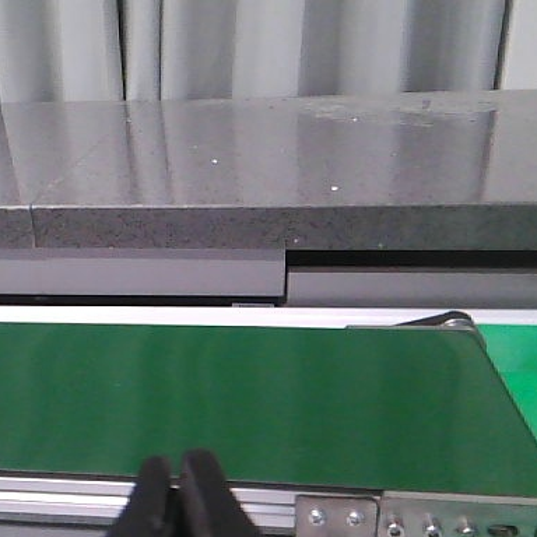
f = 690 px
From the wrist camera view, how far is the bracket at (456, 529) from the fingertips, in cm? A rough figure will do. 21 cm.
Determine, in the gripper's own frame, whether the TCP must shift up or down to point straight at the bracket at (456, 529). Down.
